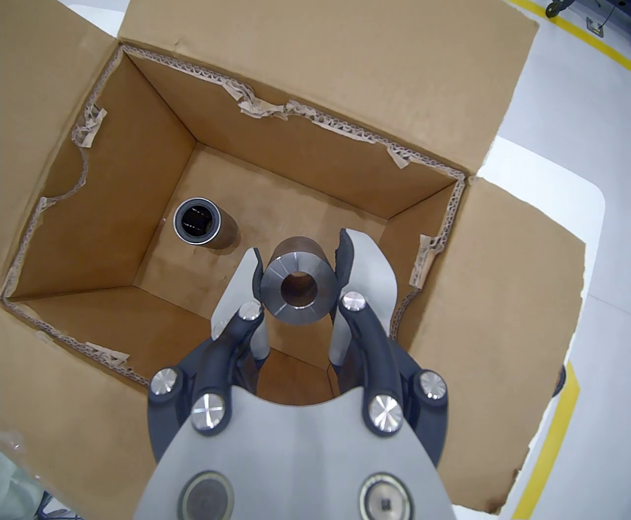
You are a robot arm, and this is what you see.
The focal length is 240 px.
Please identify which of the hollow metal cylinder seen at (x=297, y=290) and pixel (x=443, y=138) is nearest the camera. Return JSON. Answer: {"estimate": "hollow metal cylinder seen at (x=297, y=290)"}
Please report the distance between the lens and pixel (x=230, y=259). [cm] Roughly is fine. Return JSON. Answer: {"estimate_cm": 31}
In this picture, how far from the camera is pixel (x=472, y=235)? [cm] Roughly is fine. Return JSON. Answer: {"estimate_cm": 16}
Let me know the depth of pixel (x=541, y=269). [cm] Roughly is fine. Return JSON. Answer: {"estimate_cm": 16}
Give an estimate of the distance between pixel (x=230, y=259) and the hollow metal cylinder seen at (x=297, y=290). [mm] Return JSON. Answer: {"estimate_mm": 222}
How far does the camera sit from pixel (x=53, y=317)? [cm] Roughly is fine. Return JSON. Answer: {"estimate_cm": 17}
